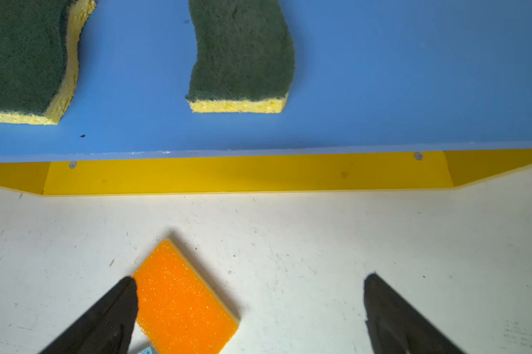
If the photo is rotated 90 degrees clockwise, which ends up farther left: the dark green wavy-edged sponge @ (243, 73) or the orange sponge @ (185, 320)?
the orange sponge
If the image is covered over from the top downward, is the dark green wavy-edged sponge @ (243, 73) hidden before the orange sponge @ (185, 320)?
yes
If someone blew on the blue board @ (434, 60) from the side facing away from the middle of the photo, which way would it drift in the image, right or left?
left
